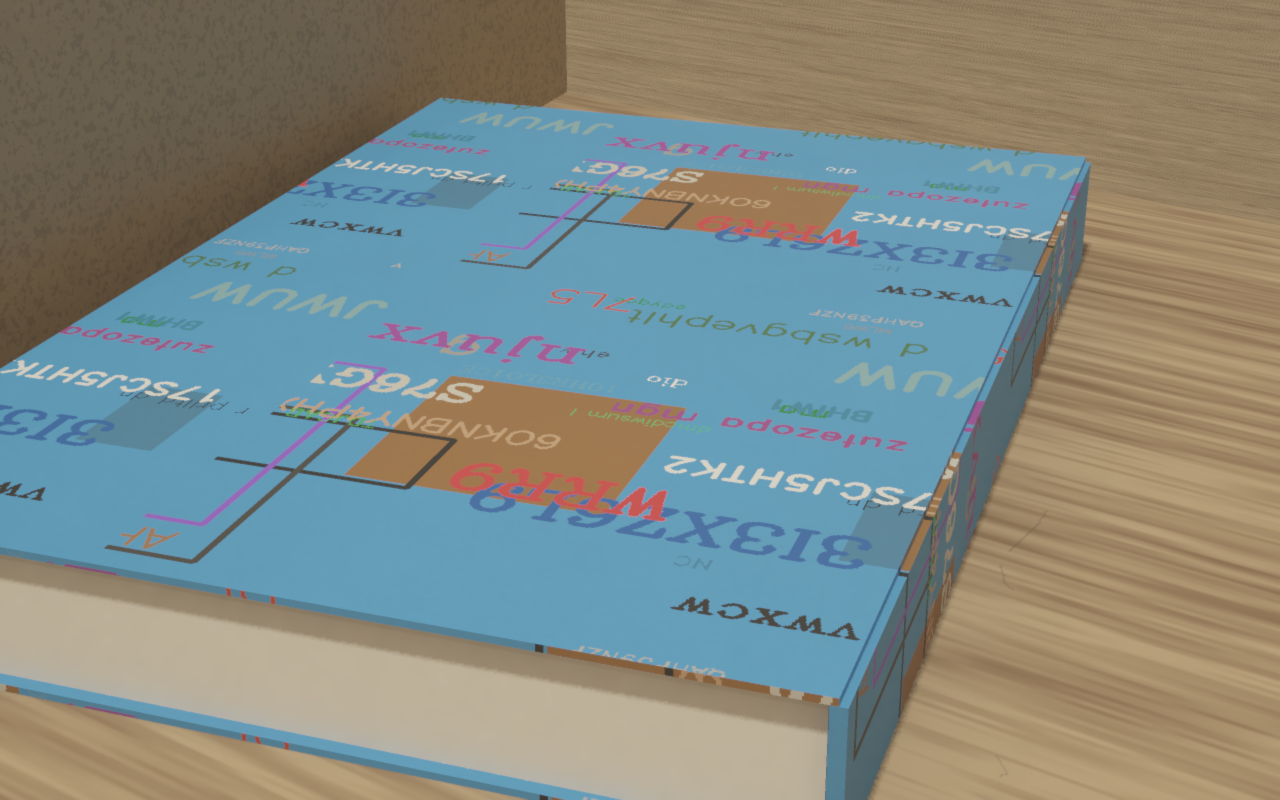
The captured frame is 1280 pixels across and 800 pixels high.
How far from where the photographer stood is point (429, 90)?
1.372 feet

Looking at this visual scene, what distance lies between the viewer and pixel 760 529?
0.751ft

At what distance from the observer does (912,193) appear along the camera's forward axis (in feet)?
1.128

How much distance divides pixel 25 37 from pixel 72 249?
0.119ft

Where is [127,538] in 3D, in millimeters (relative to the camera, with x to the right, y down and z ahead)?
(-60, 16, 228)

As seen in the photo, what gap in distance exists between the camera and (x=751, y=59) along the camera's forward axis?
9.787 feet

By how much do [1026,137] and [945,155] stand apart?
7.545 feet

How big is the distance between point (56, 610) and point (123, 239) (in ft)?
0.370

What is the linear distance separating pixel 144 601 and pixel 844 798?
0.084 meters

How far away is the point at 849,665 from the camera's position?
202 mm

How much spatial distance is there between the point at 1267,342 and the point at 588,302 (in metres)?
0.122

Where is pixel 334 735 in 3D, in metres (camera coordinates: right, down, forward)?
(-0.035, 0.039, 0.223)

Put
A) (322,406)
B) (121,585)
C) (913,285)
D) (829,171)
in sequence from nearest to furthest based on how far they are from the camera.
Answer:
1. (121,585)
2. (322,406)
3. (913,285)
4. (829,171)

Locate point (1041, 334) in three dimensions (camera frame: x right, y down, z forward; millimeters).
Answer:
(67, -11, 321)

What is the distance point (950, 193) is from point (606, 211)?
62mm

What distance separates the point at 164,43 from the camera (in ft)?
1.082

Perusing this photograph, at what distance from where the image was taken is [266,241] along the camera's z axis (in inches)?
12.69

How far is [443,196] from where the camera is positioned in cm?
34.3

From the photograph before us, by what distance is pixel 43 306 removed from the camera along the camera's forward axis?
1.022 feet

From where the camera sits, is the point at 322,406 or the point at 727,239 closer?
the point at 322,406

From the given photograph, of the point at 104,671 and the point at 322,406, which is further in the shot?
the point at 322,406

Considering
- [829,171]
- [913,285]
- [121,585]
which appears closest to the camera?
[121,585]

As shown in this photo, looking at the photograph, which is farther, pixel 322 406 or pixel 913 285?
pixel 913 285
